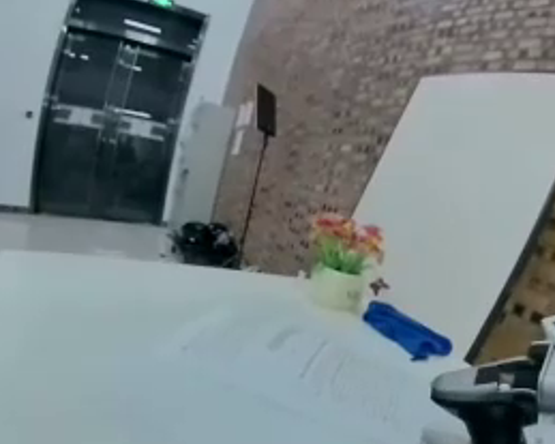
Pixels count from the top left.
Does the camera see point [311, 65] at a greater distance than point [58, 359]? Yes
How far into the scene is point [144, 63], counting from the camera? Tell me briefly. Close to 481 centimetres.
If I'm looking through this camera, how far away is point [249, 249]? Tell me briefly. The depth is 332 centimetres.
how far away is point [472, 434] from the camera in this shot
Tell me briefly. Its depth is about 23 centimetres.
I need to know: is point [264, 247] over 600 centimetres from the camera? No
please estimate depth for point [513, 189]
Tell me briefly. Roughly 101 centimetres.
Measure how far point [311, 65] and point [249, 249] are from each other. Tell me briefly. About 182 centimetres apart.
